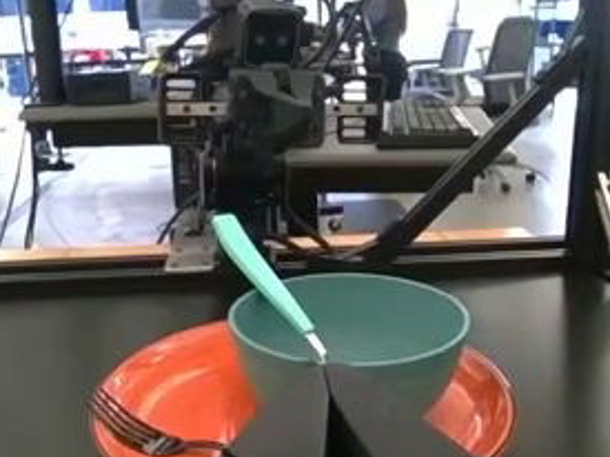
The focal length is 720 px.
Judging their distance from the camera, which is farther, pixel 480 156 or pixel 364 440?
pixel 480 156

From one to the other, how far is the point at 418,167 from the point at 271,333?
0.617m

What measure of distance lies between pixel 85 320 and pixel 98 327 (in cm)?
2.7

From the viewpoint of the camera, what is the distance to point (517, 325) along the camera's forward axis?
0.632m

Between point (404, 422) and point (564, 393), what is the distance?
0.476 metres

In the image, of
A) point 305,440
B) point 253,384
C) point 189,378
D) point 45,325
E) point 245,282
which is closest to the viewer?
point 305,440

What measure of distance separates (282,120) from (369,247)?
272mm

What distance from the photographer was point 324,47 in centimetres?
62.9

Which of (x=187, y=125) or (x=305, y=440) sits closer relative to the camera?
(x=305, y=440)

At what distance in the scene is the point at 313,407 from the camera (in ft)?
0.280

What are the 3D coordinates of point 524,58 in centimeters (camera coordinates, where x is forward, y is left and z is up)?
(417.6, -122.5, 94.6)

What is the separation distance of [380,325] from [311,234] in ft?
0.925

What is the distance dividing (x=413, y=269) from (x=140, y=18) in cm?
76.6

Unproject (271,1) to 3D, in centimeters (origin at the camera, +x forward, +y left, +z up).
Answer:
(59.1, 2.8, 18.3)

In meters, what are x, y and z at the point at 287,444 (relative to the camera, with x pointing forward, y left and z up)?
(0.075, 0.002, -0.023)

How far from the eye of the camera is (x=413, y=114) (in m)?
1.308

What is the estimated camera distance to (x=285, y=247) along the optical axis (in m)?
0.795

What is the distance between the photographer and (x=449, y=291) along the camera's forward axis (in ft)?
2.347

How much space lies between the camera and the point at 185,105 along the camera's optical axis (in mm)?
563

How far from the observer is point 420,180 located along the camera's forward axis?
3.552 ft

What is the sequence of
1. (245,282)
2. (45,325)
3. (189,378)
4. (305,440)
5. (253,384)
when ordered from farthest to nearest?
1. (245,282)
2. (45,325)
3. (189,378)
4. (253,384)
5. (305,440)

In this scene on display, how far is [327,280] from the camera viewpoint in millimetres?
541

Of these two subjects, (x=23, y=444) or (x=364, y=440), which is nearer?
(x=364, y=440)
